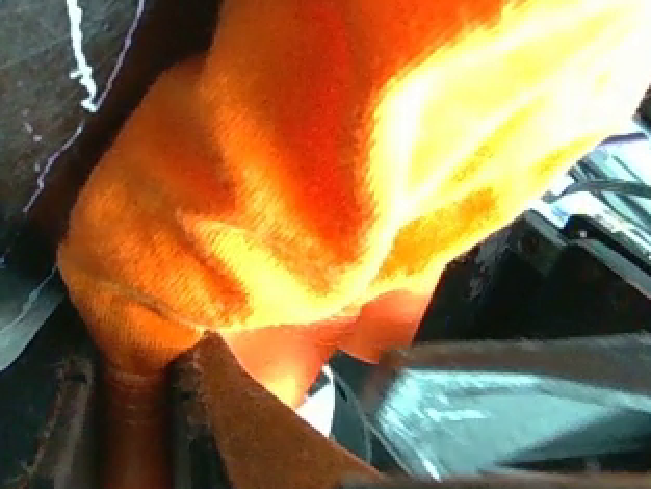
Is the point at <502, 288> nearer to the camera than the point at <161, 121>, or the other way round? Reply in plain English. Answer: Looking at the point at <161, 121> and the point at <502, 288>, the camera sits closer to the point at <161, 121>.
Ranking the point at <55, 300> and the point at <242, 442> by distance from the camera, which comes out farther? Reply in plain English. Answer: In terms of distance to the camera, between the point at <55, 300> and the point at <242, 442> the larger belongs to the point at <55, 300>.
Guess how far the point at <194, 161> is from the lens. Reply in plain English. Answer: In camera coordinates, the point at <194, 161> has a depth of 9.6cm.
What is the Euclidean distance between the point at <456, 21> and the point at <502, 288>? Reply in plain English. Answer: Going straight from the point at <456, 21> to the point at <502, 288> covers 16.4cm.
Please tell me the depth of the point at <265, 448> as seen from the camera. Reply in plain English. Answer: The point at <265, 448> is at a depth of 8.2cm.
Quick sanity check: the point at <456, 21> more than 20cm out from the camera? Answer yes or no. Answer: no
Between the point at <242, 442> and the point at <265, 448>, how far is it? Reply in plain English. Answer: The segment joining the point at <265, 448> and the point at <242, 442> has a length of 0.2cm.
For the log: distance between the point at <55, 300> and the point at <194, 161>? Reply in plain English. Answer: The Euclidean distance from the point at <55, 300> to the point at <194, 161> measures 5.4cm.
